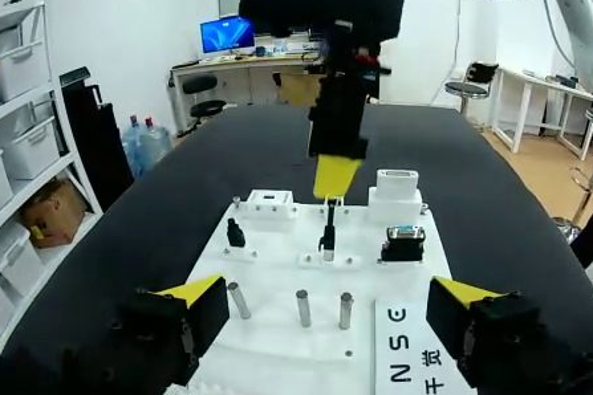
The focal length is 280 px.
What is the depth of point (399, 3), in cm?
15.8
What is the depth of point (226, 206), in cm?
35.9
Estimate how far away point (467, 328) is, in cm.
7.2
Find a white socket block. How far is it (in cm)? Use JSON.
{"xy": [397, 184], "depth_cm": 29.5}
